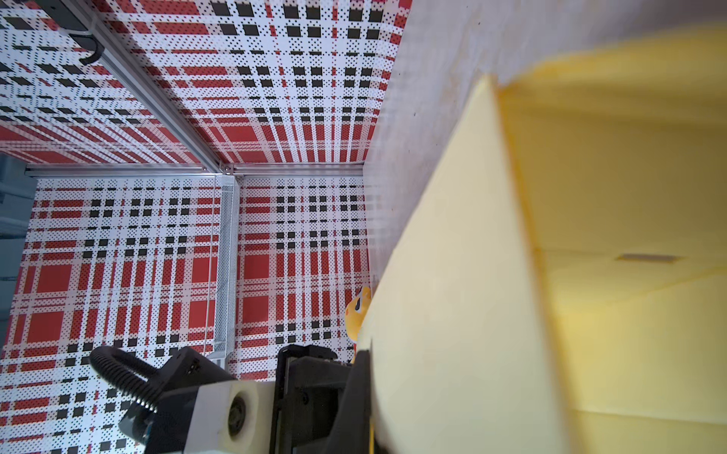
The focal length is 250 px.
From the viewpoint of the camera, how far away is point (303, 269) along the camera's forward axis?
80.3cm

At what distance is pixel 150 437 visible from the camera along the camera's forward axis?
0.434 feet

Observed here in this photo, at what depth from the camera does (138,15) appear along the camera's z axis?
37.7cm

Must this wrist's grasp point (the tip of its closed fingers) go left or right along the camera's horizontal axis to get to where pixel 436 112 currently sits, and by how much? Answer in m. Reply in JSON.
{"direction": "right", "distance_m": 0.075}

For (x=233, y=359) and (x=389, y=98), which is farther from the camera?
(x=233, y=359)

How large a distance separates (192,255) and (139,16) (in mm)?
571

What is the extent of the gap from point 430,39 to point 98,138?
0.807 metres

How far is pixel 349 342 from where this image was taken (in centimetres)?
77.5

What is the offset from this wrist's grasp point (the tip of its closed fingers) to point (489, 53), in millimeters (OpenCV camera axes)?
(89, -166, 90)

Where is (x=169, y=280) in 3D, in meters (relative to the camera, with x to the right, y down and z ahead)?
(-0.577, 0.157, 0.744)

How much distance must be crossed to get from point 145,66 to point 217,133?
0.208m

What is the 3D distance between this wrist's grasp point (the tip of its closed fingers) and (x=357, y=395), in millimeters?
24

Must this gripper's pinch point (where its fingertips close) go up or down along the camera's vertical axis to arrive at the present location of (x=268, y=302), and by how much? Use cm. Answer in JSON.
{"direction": "down", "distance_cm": 17.3}

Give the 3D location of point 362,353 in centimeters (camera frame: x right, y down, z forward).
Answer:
(-0.1, 4.3, 9.0)

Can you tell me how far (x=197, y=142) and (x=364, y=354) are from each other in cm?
73.7

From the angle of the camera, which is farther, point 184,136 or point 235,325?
point 235,325

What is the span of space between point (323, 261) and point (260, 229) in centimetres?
22.3

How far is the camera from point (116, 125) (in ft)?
1.933

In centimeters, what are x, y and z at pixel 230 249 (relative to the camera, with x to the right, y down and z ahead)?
(-40.8, 7.3, 76.4)

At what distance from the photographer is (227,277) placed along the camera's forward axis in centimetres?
74.9

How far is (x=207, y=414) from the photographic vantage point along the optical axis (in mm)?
136

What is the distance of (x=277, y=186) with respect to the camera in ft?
2.765

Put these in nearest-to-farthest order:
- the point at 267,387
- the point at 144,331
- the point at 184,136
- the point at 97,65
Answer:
the point at 267,387 → the point at 97,65 → the point at 184,136 → the point at 144,331

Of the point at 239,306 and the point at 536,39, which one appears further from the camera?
the point at 239,306

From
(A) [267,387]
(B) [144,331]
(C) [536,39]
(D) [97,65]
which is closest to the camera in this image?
(C) [536,39]

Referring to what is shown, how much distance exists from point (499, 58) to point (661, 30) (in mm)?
97

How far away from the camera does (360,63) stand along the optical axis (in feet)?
1.674
